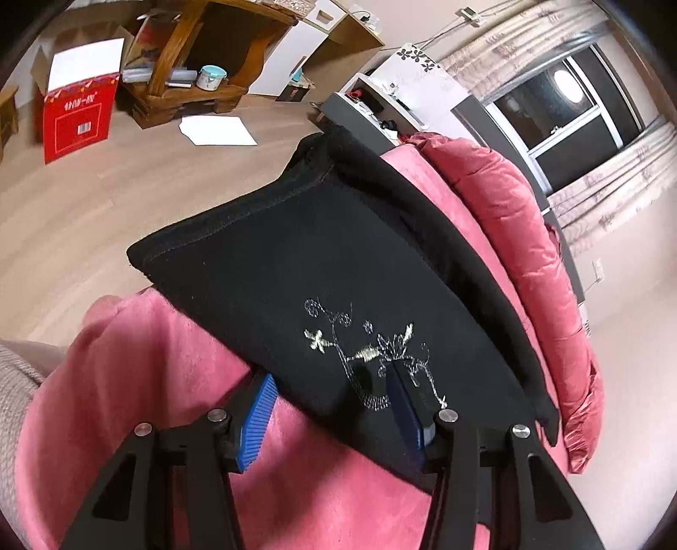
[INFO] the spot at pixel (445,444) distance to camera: 6.6 cm
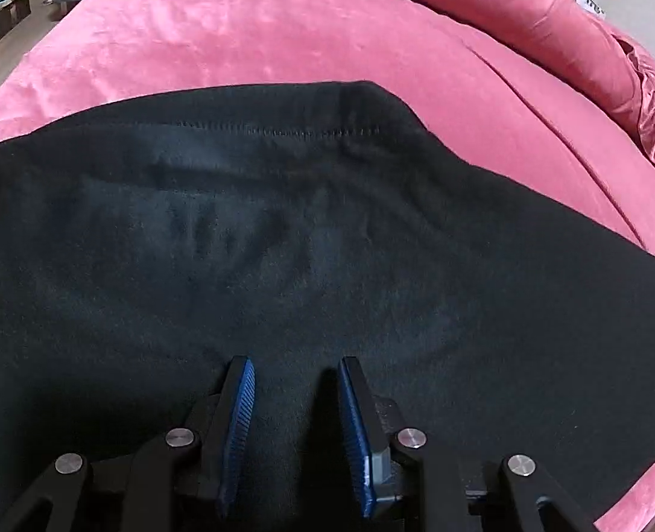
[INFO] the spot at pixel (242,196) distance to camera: 14.4 cm
